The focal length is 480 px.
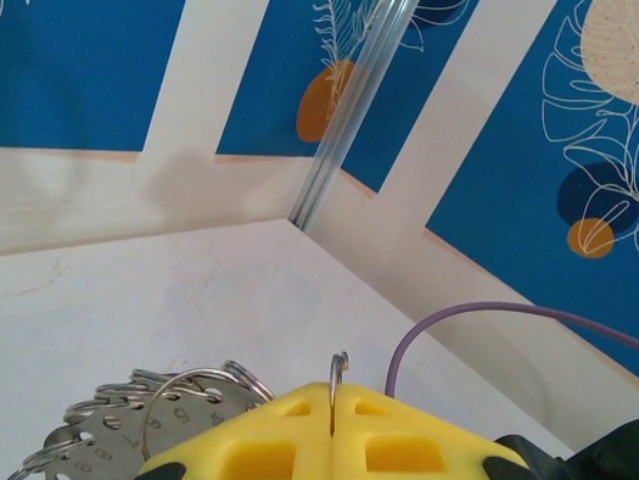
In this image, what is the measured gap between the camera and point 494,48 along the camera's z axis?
74.9 cm

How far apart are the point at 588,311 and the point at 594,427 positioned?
0.588ft

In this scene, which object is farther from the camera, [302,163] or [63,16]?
[302,163]

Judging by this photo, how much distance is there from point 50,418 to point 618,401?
73.9 centimetres

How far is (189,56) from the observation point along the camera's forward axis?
596 mm

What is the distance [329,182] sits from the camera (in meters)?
0.96

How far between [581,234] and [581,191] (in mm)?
64

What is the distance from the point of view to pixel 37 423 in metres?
0.40

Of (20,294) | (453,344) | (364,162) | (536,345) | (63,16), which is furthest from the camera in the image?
(364,162)

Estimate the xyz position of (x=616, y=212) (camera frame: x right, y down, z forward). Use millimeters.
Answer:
(428, -39, 676)

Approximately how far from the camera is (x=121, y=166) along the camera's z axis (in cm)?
61.8

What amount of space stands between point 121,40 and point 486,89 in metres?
0.55

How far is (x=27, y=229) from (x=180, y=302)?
0.20 m

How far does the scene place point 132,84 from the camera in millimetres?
562

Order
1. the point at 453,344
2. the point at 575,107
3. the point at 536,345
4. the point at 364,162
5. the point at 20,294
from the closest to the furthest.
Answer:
the point at 20,294
the point at 575,107
the point at 536,345
the point at 453,344
the point at 364,162

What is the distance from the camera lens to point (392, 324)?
0.78 metres

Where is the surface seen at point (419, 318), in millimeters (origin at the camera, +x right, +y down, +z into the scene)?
(184, 144, 880)

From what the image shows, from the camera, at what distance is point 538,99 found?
719mm

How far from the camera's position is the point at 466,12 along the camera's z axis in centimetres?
76.6

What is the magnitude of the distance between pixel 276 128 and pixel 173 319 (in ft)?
1.23

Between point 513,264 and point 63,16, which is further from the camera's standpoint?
point 513,264

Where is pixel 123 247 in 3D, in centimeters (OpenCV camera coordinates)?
(-26.4, 1.0, 64.9)
